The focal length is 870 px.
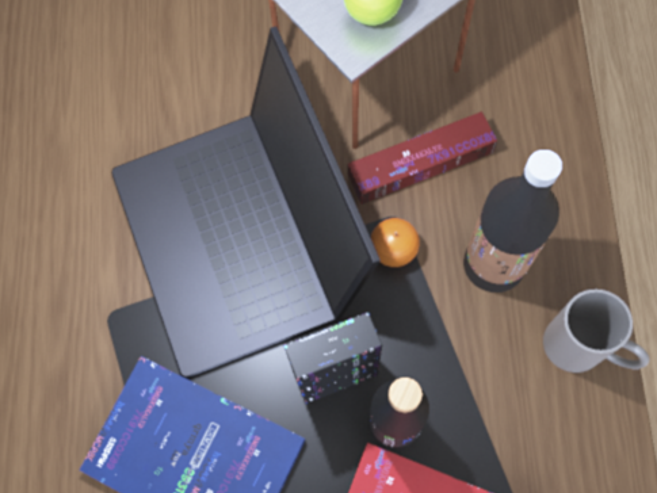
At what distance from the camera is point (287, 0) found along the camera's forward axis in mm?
974

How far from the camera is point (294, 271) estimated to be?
1.10 meters

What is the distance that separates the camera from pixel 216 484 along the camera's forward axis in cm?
101.2

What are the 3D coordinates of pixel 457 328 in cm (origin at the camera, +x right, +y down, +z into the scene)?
(15.6, 10.0, 108.4)

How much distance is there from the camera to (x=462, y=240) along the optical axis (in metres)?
1.12

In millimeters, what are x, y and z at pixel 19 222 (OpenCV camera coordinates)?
(-414, -32, 1144)

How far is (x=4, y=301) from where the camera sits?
1109mm

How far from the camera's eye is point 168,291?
1094 millimetres

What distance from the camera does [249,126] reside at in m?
1.16

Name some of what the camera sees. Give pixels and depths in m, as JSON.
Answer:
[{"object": "mug", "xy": [592, 329], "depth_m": 1.075}, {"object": "box", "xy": [421, 157], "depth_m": 1.117}, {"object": "bottle", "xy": [398, 413], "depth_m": 0.855}]

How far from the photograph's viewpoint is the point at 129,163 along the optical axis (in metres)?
1.15

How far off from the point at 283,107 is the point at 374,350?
31.6cm

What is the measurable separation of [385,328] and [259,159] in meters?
0.28
